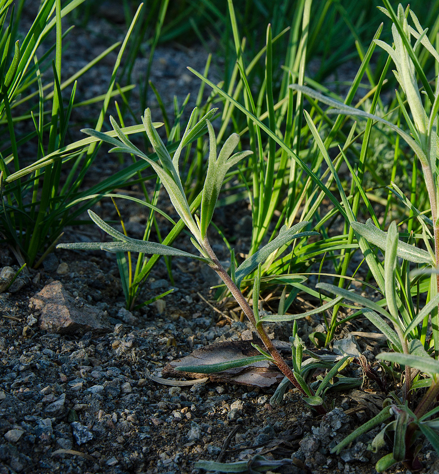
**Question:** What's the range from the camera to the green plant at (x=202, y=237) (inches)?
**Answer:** 7.3 inches

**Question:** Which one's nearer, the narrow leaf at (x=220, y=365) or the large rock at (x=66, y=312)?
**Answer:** The narrow leaf

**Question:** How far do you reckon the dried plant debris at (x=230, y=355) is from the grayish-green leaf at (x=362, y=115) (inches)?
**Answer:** 3.5 inches

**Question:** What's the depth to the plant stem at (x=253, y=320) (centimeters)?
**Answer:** 19.1 centimeters

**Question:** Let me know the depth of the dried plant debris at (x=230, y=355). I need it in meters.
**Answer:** 0.216 meters

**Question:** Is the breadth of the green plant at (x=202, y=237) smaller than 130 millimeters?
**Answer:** Yep

